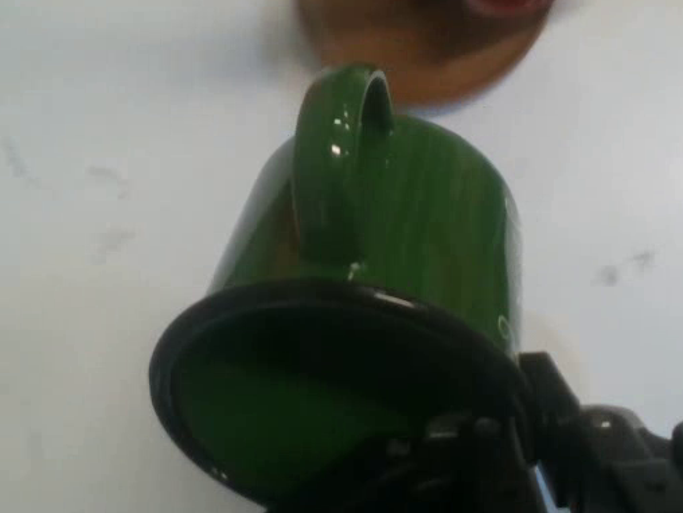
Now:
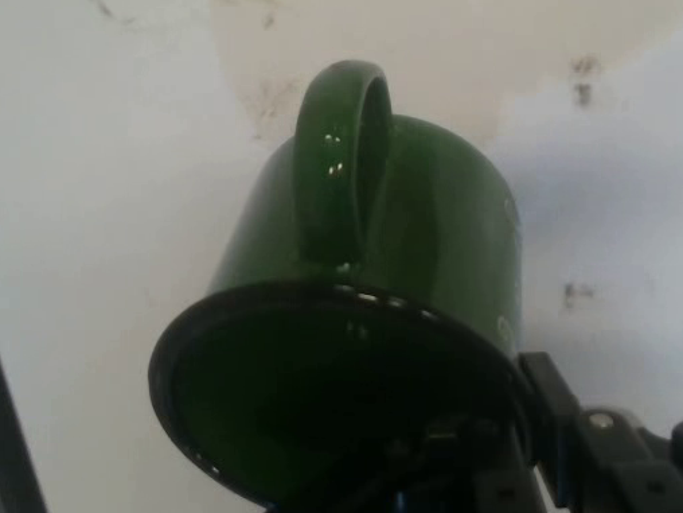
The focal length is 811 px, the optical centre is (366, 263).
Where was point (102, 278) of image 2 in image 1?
[6, 321]
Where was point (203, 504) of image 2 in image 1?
[26, 496]
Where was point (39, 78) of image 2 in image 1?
[8, 190]
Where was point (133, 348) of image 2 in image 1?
[11, 372]
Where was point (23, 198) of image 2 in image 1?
out of view
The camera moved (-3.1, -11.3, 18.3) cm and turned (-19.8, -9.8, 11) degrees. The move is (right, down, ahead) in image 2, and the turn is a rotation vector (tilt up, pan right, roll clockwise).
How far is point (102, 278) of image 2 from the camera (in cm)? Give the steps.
Match in image 1: (6, 321)
Lens distortion: small
With the camera's turn undone = (6, 321) rotated by (19.8, 9.8, -11) degrees = (146, 95)
Shift in y = 95 - 278 = -183 px
Pixels from centre = 95 - 263 = -168 px
Depth = (focal length * move down - pixels from centre * move ahead) / shift = (811 * (-11.3) - (-168) * 18.3) / (-183) = (-9164.3 - (-3074.4)) / (-183) = -6089.9 / (-183) = 33.3 cm
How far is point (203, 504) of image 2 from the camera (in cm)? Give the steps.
Match in image 1: (26, 496)
Lens distortion: small
With the camera's turn undone = (26, 496) rotated by (19.8, 9.8, -11) degrees = (211, 248)
Shift in y = 248 - 504 = -256 px
Pixels from centre = 248 - 263 = -15 px
Depth = (focal length * move down - pixels from centre * move ahead) / shift = (811 * (-11.3) - (-15) * 18.3) / (-256) = (-9164.3 - (-274.5)) / (-256) = -8889.8 / (-256) = 34.7 cm
